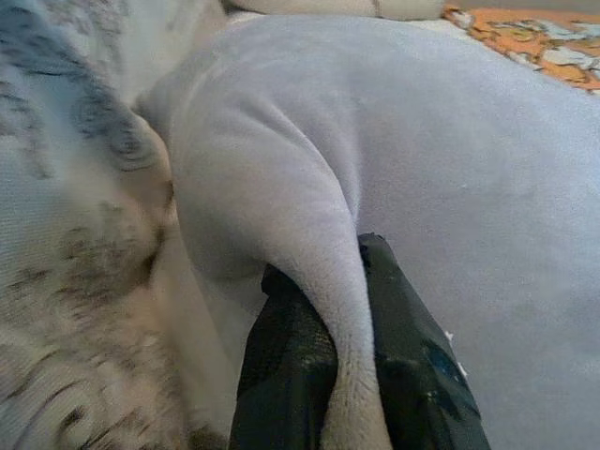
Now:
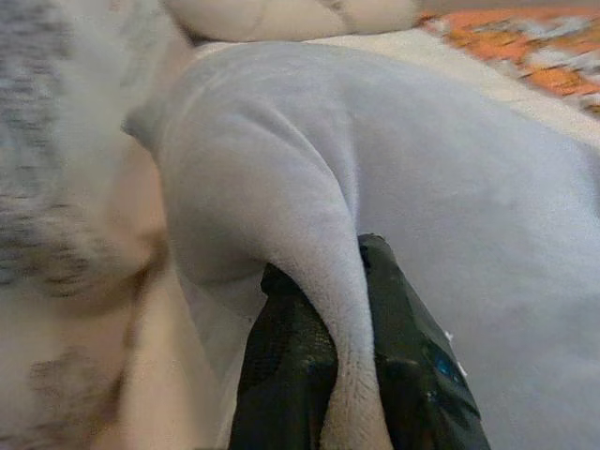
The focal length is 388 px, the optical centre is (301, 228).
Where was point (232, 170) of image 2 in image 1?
moved
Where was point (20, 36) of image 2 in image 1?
out of view
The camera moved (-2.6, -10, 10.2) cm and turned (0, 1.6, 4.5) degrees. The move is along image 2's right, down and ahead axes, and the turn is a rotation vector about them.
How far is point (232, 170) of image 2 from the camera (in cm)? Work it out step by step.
Match in image 1: it moved, so can't triangulate
Estimated depth ≈ 9.3 cm
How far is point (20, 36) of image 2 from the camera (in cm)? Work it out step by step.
Match in image 1: out of view, so can't triangulate
Estimated depth ≈ 29.4 cm
